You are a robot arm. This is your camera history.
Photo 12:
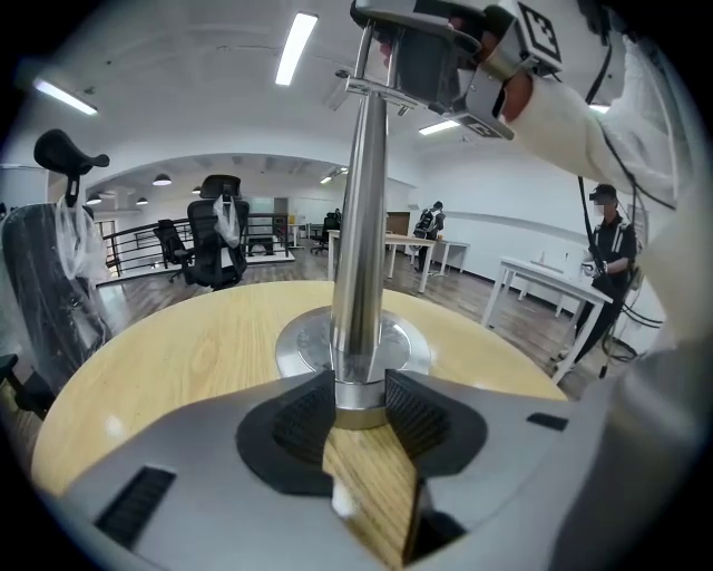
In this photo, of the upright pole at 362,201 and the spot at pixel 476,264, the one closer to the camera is the upright pole at 362,201.
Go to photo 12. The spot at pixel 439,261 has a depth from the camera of 4.18 m.
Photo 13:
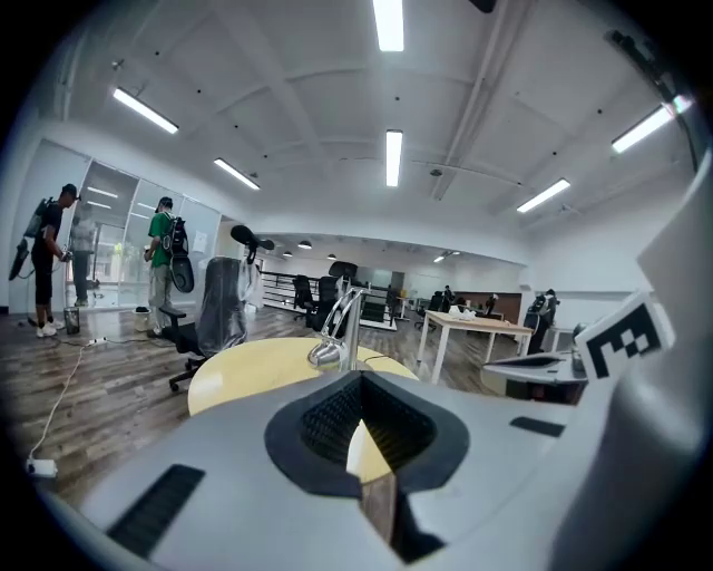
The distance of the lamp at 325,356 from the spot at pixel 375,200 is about 4.31 m.
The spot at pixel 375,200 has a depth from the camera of 3.91 m.
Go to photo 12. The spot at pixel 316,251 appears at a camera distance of 4.73 m.
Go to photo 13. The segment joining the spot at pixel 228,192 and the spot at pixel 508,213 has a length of 7.50 m.
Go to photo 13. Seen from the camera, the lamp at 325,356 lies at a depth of 0.32 m.
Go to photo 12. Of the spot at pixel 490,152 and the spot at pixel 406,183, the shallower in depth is the spot at pixel 490,152.
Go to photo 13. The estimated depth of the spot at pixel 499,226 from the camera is 3.39 m.
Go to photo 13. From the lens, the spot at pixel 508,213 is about 3.33 m away.
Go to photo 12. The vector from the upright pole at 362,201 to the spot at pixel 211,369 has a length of 0.22 m.
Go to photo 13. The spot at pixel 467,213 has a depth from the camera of 3.54 m.
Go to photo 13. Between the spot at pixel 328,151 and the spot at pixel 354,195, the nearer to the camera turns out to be the spot at pixel 328,151.
